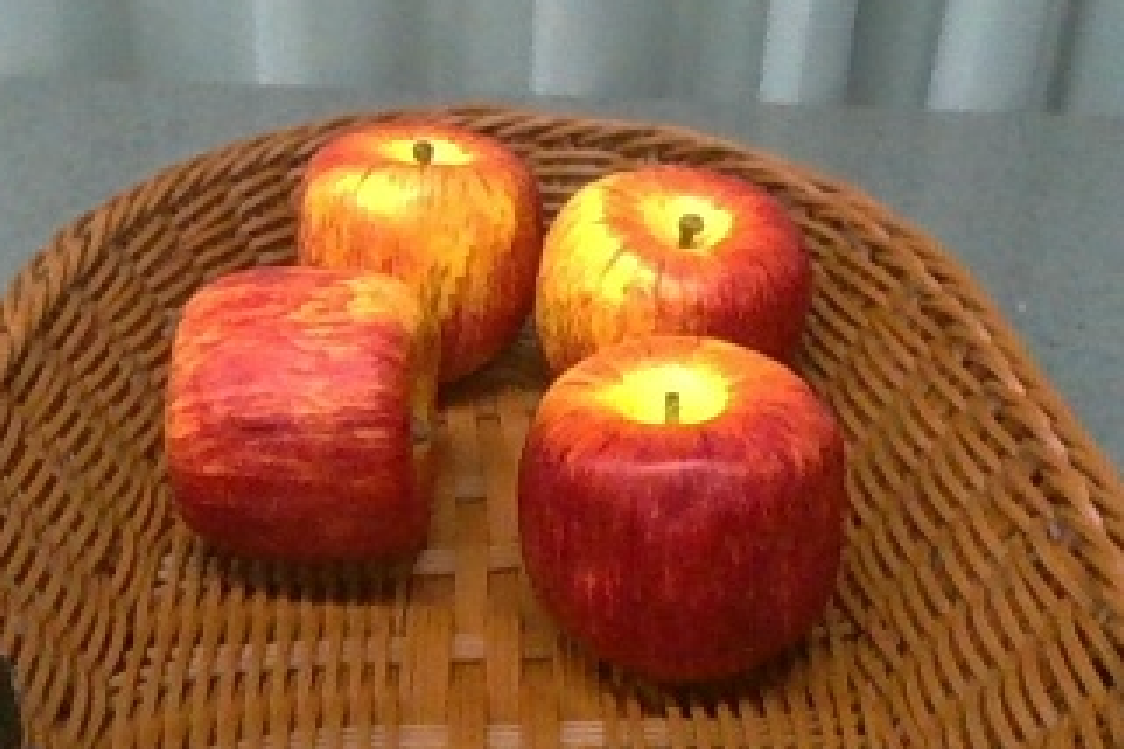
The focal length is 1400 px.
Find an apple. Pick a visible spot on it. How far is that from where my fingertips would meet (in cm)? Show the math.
Where the fingertips would meet: pixel (576, 664), depth ≈ 10.2 cm
Apple: pixel (684, 509), depth ≈ 26.0 cm
Ahead = object depth − fingertip depth = 26.0 − 10.2 = 15.8 cm
Right of the fingertips ≈ 3.4 cm
Down from the fingertips ≈ 0.5 cm
Straight-line distance = √(ahead² + right² + down²) = √(15.8² + 3.4² + 0.5²) = 16.2 cm
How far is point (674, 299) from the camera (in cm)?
33.1
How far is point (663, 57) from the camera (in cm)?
69.0
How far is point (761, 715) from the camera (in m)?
0.29
